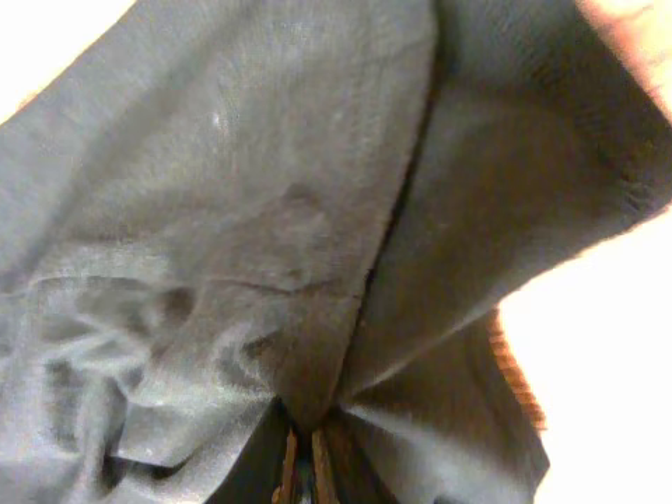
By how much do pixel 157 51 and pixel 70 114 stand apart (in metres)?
0.049

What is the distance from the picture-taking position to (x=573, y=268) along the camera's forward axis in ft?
0.479

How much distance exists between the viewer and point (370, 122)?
13.1 cm

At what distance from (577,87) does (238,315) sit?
0.124 m

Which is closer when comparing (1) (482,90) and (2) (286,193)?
(1) (482,90)

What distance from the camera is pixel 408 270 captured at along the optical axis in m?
0.141

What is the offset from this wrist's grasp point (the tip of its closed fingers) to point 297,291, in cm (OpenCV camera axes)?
(-0.6, -2.1, 6.0)

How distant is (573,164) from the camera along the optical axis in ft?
0.416

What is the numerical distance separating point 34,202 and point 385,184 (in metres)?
0.151

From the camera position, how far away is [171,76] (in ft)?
0.473

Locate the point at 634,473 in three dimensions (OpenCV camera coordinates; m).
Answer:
(0.111, 0.083, 0.177)

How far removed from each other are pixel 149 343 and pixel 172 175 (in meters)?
0.070

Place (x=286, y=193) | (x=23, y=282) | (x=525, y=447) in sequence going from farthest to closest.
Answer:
(x=23, y=282)
(x=525, y=447)
(x=286, y=193)

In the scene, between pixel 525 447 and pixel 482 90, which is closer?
pixel 482 90

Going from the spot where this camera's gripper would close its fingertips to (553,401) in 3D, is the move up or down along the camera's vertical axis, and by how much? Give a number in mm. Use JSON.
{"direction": "down", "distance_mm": 20}

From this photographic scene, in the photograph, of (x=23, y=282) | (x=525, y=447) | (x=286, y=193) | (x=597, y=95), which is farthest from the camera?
(x=23, y=282)

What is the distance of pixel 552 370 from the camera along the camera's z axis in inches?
6.53

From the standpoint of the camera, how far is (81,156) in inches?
6.61

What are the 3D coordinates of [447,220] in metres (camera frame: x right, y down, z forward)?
(0.032, -0.009, 0.135)

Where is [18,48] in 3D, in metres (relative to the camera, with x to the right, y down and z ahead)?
(-0.120, -0.077, 0.162)

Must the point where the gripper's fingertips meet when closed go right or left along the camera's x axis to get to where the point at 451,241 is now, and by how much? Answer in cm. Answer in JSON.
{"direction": "right", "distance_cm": 4.1}

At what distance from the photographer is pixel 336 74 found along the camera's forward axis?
129mm

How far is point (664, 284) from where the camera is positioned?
0.141 metres

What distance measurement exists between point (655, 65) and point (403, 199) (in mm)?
69

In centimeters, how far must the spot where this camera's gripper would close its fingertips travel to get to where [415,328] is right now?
5.7

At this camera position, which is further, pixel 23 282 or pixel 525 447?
pixel 23 282

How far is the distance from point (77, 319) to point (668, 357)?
0.219 m
